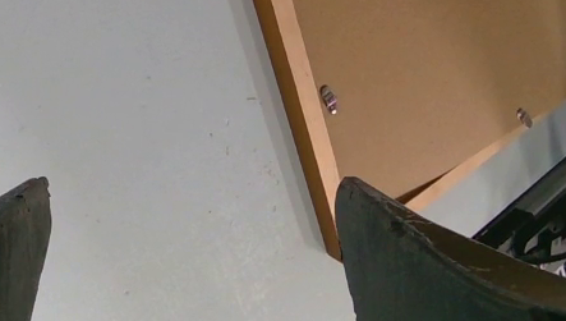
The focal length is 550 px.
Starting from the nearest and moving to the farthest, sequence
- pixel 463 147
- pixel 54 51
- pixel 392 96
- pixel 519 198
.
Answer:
pixel 54 51 < pixel 392 96 < pixel 463 147 < pixel 519 198

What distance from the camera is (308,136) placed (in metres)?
0.382

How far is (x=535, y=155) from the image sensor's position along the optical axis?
58.4 cm

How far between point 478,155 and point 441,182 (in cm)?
4.9

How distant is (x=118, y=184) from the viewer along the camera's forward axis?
32.1 centimetres

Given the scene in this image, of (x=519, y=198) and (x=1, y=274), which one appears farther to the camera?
(x=519, y=198)

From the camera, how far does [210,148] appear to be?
0.353 meters

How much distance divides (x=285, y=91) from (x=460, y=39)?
0.557 feet

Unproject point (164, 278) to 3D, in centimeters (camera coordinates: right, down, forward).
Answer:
(-7.9, 7.7, 36.0)

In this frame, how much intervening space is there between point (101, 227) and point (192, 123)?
84mm

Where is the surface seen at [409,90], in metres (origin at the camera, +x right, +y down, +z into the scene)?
(0.094, -0.054, 0.433)

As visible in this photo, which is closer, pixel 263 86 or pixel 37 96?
pixel 37 96

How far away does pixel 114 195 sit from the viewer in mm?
322

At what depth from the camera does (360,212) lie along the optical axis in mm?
132

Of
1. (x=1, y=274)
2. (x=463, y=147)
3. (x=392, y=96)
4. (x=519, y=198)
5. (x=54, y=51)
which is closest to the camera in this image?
(x=1, y=274)

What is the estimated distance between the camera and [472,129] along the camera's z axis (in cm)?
49.2

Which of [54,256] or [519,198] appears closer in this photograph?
[54,256]

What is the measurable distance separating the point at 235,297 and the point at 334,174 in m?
0.112

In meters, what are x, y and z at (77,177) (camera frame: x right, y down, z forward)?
(-0.118, 0.010, 0.305)

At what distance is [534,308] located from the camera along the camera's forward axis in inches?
2.71

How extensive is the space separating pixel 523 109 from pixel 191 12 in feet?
1.135

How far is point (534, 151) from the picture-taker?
0.582 metres

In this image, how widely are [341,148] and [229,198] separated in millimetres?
91
